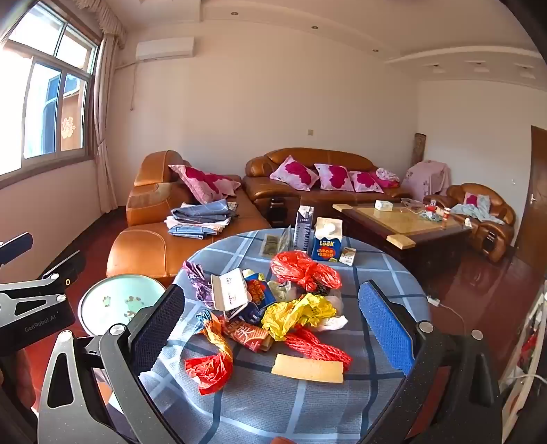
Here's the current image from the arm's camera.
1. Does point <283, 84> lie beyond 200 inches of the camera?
no
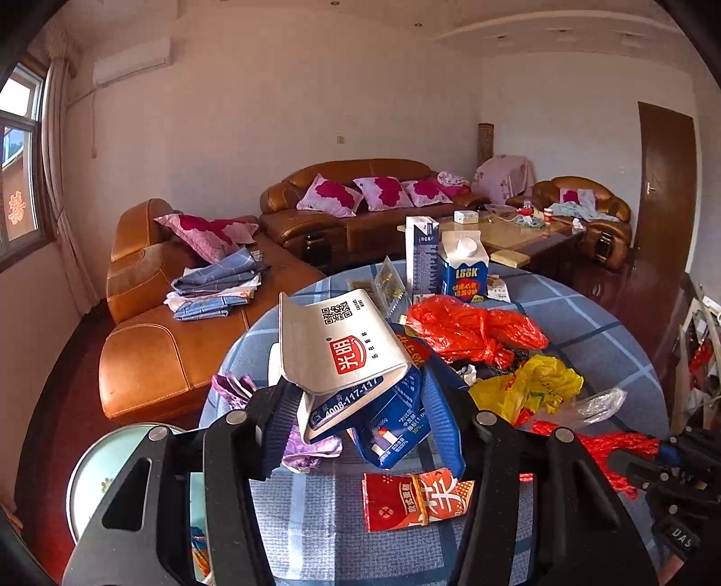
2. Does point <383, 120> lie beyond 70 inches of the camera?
yes
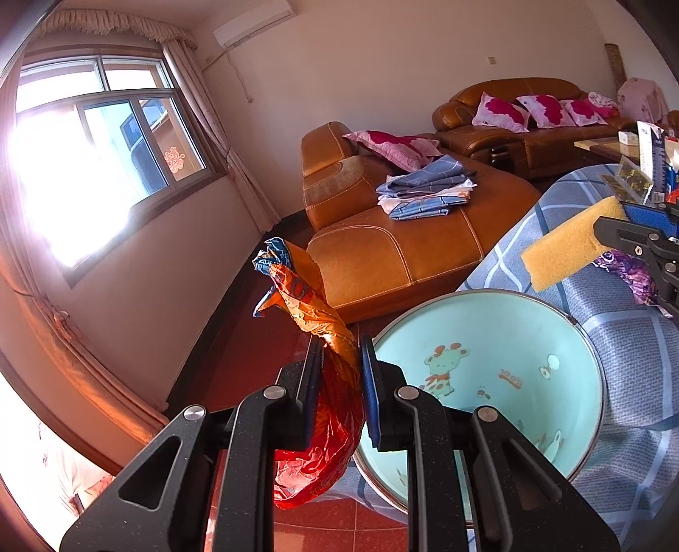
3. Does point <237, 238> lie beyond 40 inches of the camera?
yes
